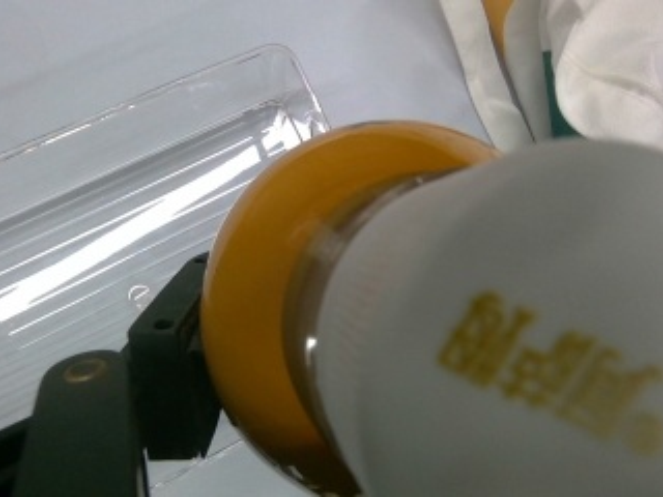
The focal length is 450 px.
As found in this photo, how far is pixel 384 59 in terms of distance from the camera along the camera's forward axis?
0.939 ft

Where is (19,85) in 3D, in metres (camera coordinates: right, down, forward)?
(-0.178, -0.093, 0.255)

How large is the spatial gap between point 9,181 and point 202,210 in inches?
4.28

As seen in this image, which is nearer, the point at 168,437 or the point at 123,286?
the point at 168,437

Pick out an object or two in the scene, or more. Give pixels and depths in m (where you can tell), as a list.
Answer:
- tray [79, 239]: 0.264 m
- bottle [473, 332]

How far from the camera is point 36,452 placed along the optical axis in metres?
0.060

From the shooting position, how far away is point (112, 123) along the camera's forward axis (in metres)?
0.263

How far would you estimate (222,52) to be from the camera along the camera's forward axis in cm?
27.1

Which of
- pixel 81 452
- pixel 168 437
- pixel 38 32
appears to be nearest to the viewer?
pixel 81 452

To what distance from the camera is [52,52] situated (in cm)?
25.7

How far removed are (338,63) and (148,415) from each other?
251 millimetres

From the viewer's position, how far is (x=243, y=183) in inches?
10.87

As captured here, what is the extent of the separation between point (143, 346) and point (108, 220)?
21.1 cm

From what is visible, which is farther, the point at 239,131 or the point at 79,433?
the point at 239,131

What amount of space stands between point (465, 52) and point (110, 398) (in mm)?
283

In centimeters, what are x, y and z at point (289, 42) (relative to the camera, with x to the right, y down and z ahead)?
(-2.6, -12.7, 27.7)

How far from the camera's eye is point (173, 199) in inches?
10.66

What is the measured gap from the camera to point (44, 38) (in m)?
0.256
